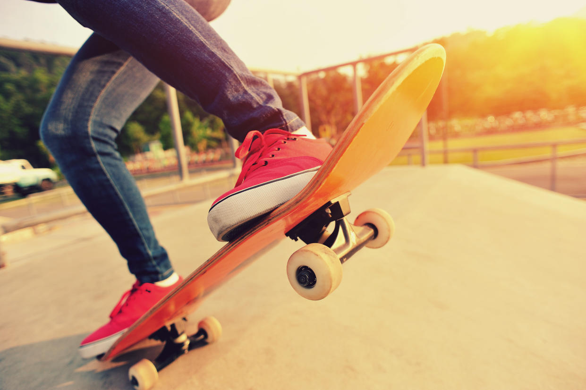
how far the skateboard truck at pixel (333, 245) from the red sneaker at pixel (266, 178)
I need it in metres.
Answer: approx. 0.144 m
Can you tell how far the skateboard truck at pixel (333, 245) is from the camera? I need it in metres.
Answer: approx. 0.592 m
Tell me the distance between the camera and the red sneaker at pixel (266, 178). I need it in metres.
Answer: approx. 0.556 m
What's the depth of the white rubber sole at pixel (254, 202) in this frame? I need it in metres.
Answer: approx. 0.534 m
